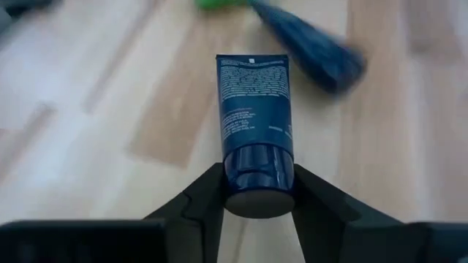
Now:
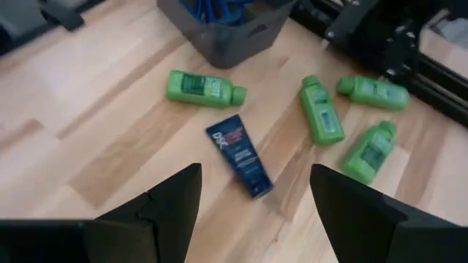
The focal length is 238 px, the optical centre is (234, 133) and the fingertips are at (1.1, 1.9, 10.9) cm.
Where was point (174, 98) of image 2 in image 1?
[208, 5]
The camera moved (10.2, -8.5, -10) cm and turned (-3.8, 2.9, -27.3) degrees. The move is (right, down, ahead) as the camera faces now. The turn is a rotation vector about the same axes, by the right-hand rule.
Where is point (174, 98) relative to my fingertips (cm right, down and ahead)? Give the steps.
In image 1: (208, 5)
Lens distortion: small
With the camera's turn undone = (208, 5) rotated by (3.8, -2.9, 27.3) degrees = (263, -16)
Shift in y = -16 − 98 = -114 px
Pixels from centre = -16 − 133 = -149 px
Depth = (focal length × move down − pixels from centre × move ahead) ÷ shift = (238 × (-8.5) − (-149) × (-10)) ÷ (-114) = (-2023 − 1490) ÷ (-114) = -3513 ÷ (-114) = 30.8 cm
Right of the camera = (x − centre x) × depth ÷ focal length = (174 − 234) × 30.8 ÷ 238 = -7.8 cm
Down from the camera = (y − centre y) × depth ÷ focal length = (98 − 133) × 30.8 ÷ 238 = -4.5 cm
From the fingertips = (right, down, depth) − fingertips = (-7.8, -4.5, 30.8) − (1.1, 1.9, 10.9) = (-8.9, -6.4, 19.9) cm
Would the fingertips close on that exact spot? no
